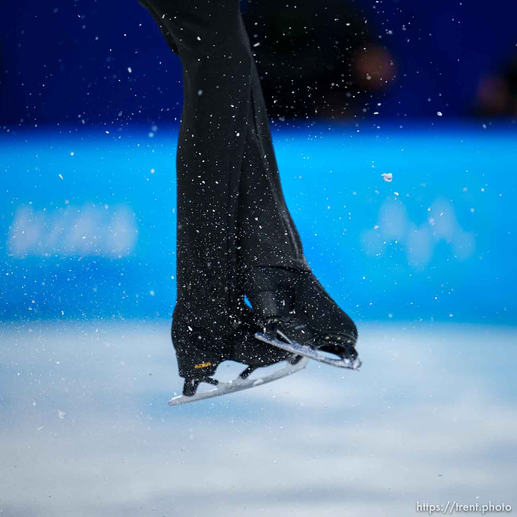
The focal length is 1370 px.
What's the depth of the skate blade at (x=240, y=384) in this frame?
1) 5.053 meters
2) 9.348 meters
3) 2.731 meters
3)
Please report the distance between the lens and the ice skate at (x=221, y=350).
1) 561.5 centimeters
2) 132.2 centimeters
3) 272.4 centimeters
3)
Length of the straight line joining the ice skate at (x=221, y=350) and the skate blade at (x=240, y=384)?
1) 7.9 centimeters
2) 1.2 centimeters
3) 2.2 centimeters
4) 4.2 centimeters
1)
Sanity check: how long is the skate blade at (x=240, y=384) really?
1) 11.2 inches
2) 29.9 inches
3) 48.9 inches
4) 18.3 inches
1)
